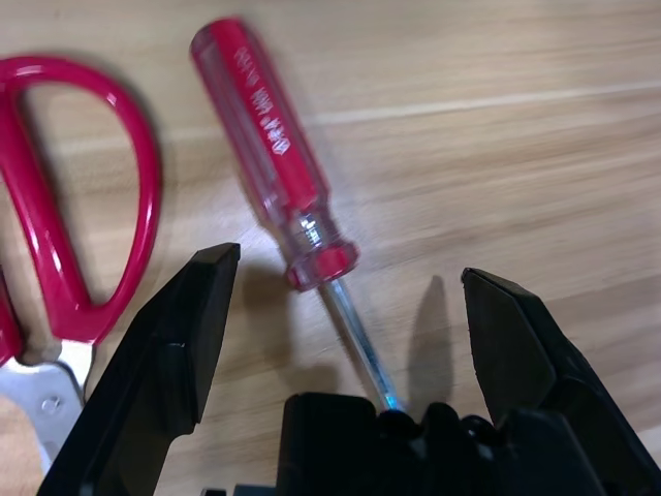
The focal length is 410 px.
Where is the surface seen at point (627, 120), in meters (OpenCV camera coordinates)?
(0.121, -0.052, 0.162)

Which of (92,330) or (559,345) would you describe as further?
(92,330)

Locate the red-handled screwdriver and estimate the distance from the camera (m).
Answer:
[271,156], 0.123 m

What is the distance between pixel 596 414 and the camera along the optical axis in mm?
71

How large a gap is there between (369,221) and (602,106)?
10.8cm

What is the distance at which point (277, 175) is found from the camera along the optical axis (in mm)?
123

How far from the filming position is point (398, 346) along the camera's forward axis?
0.139 m

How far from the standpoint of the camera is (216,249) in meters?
0.117

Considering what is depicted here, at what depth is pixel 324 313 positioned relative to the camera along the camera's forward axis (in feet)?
0.451

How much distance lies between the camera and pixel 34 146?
13.2 cm

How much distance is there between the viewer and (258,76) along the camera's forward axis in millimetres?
124

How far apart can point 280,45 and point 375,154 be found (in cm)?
5.3

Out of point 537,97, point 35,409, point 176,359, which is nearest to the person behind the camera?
point 176,359

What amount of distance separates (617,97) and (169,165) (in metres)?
0.176

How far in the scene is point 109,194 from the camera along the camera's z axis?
0.438 feet

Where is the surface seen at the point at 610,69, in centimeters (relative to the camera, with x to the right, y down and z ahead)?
(11.5, -7.4, 16.4)

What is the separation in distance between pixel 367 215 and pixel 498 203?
5.0 cm

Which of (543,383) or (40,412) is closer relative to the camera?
(543,383)
